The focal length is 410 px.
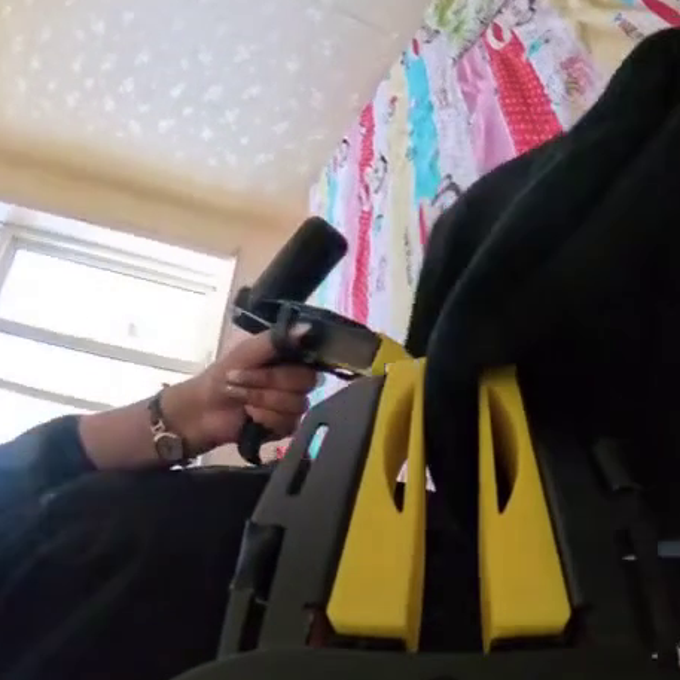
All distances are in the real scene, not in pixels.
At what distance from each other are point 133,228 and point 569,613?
265.5 cm

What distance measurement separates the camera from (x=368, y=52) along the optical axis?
1462 mm

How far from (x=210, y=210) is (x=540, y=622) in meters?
2.71

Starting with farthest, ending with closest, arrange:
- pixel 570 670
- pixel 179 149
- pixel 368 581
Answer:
pixel 179 149, pixel 368 581, pixel 570 670

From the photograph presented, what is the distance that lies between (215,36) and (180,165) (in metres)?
0.85

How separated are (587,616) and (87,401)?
2.55 meters

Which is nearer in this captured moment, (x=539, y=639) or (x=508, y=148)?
(x=539, y=639)

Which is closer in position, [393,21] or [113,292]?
[393,21]

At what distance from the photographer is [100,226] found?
7.264 feet

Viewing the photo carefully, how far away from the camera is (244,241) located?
8.318 feet

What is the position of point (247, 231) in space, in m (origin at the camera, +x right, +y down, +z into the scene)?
(-0.582, -0.664, 2.551)

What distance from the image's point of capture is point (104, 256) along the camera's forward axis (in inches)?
89.90

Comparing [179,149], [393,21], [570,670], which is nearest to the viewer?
[570,670]

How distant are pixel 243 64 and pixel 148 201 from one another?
108.7 centimetres

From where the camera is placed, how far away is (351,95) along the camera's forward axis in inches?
65.82

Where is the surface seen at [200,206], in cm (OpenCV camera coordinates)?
(-87.3, -80.8, 247.0)

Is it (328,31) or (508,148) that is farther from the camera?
(328,31)

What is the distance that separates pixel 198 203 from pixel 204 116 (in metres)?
0.67

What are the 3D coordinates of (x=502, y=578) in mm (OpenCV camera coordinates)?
(25, 39, 57)

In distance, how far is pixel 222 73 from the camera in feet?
5.38

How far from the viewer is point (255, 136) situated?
1.97 metres

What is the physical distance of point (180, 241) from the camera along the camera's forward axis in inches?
94.11

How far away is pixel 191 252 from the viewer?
7.942 feet
